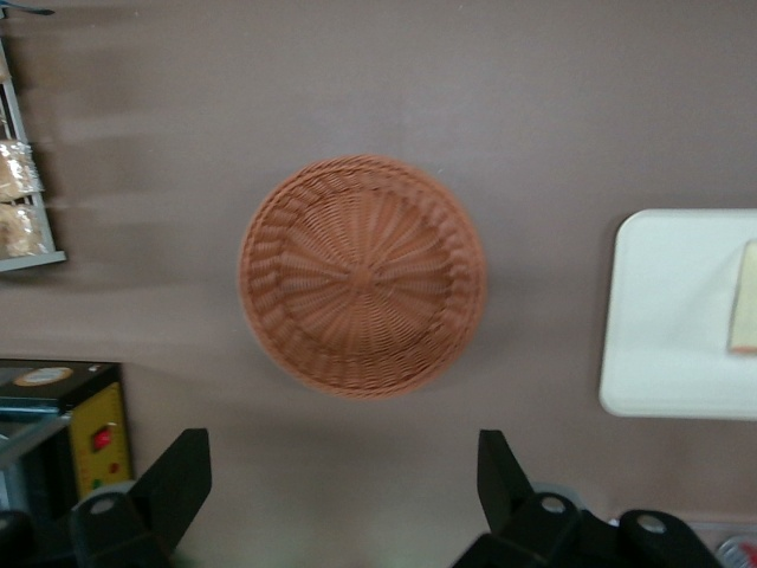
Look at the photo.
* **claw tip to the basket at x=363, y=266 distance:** 17 in.
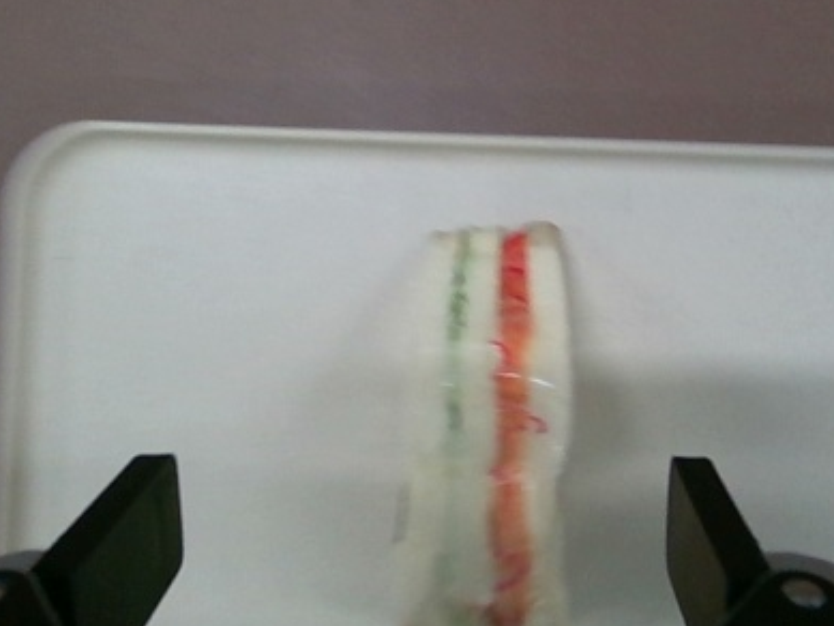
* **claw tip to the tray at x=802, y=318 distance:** 8 in.
